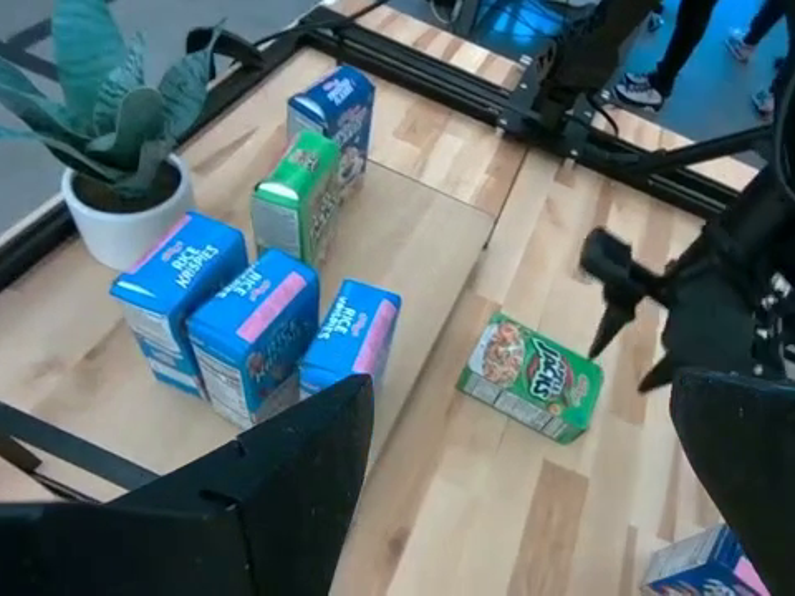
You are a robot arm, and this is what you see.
Of the blue box near [346, 353] and the potted plant, the object located closer to the end-effector's fingertips is the blue box.
Horizontal move in the image needed to bring the green cereal box near [539, 381] to the potted plant: left.
toward the green cereal box near [539, 381], the camera-relative depth direction for the blue box near [346, 353]: farther
